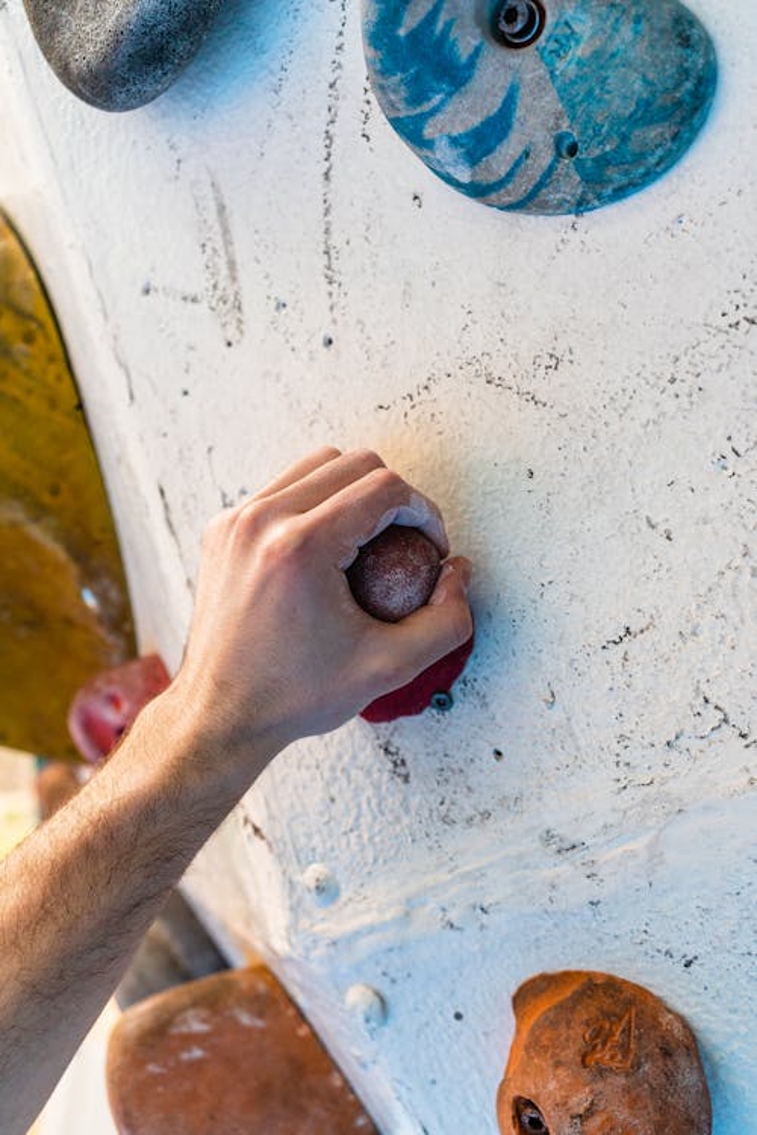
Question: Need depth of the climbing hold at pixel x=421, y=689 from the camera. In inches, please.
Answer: approximately 33.3 inches

